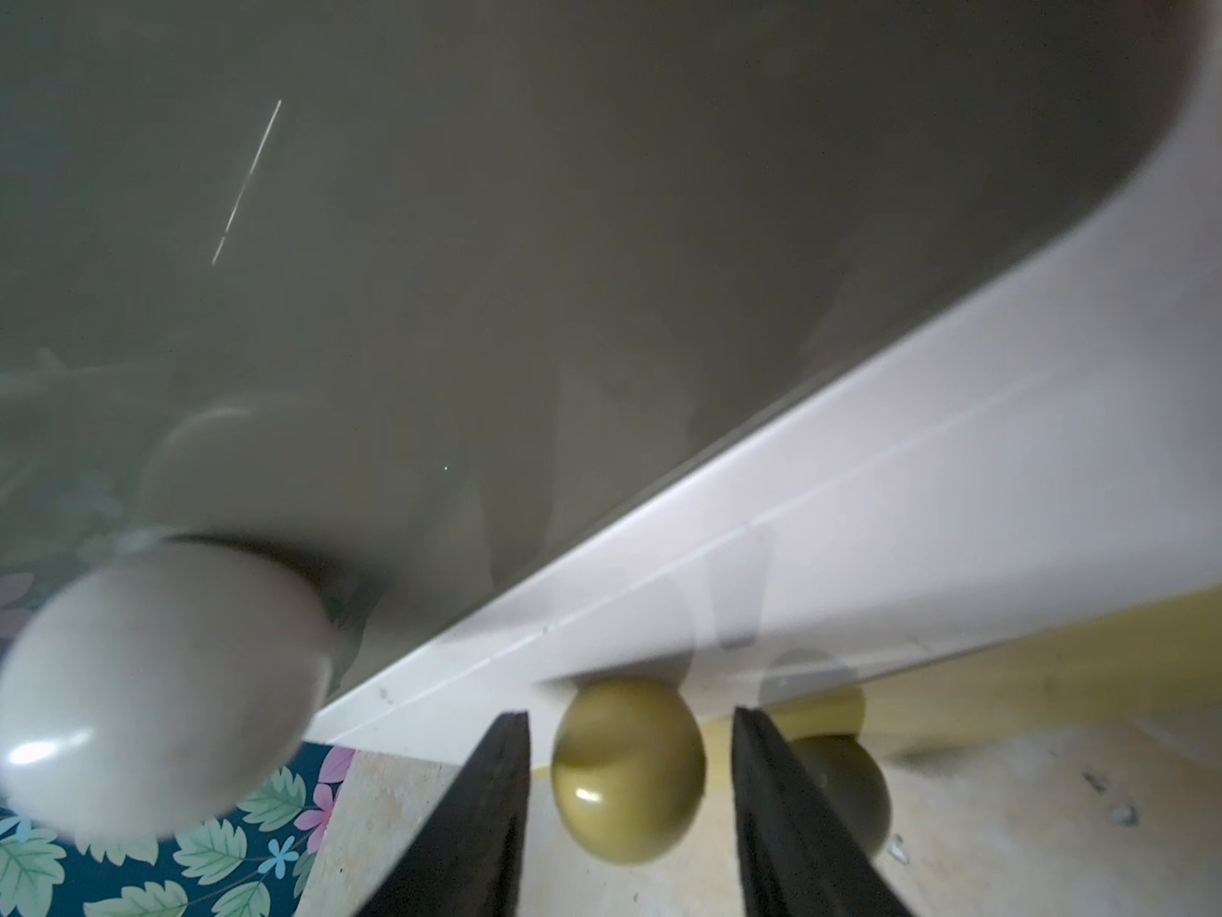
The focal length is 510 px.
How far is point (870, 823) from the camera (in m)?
0.12
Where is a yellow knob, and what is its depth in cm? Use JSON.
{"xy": [628, 766], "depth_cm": 8.4}
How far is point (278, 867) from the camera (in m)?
0.53
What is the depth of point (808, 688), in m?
0.10
